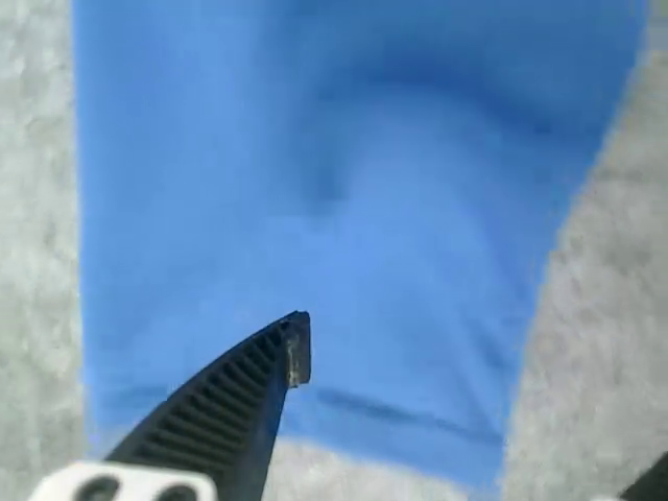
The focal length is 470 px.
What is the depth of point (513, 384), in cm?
19.6
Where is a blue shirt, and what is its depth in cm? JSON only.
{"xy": [344, 157], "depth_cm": 15.9}
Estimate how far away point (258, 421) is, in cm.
9.3
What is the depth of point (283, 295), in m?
0.182
